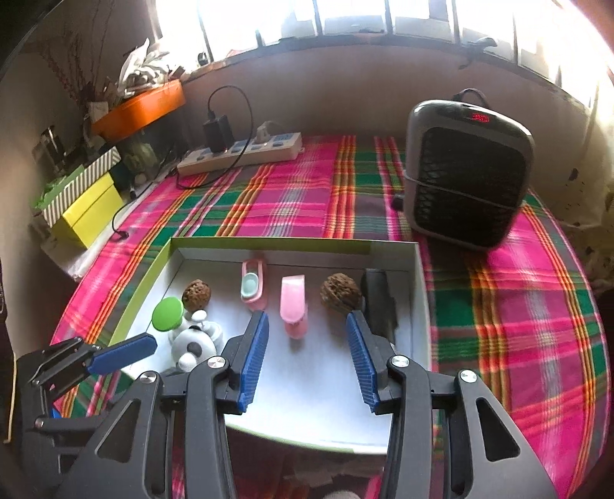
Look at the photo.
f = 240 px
* **pixel 397,393 range from camera (meters):** 0.066
* **measured depth of pixel 453,86 (meters):** 0.298
* **pixel 383,139 depth (meters):** 0.399
* **depth margin pixel 355,417 over pixel 258,356 (meters):** 0.033
